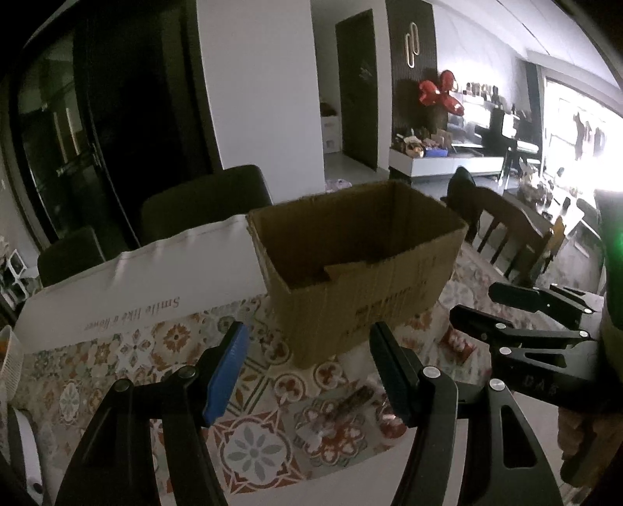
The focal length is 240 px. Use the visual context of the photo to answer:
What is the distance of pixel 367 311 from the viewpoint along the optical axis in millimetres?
247

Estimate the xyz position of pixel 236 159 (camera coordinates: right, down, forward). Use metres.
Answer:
(-0.398, -0.580, 1.180)

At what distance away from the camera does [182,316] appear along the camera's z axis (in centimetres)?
36.3

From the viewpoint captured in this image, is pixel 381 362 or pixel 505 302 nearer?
pixel 381 362

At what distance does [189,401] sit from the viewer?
64mm

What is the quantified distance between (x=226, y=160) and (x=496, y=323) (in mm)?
1338

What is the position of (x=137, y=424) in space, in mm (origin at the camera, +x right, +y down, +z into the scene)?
(-58, 53, 51)

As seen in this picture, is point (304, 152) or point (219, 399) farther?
point (304, 152)

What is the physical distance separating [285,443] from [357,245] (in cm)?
30.9

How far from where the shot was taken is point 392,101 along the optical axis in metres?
1.906

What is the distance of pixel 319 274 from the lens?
390 millimetres

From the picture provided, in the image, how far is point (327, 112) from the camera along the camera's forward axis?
3083 millimetres

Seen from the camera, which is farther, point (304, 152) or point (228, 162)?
point (304, 152)

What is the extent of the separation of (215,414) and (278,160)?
138.2 centimetres

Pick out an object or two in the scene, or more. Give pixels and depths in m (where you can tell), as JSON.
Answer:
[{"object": "open cardboard box", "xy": [358, 265]}, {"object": "patterned tablecloth", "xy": [129, 358], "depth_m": 0.296}, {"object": "red packet", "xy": [458, 343], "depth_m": 0.265}, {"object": "dark wrapped stick", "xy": [343, 409], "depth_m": 0.234}]

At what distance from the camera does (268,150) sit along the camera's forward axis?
3.996 ft

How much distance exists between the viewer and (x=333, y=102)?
3.010m

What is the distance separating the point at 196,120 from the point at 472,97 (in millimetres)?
3156
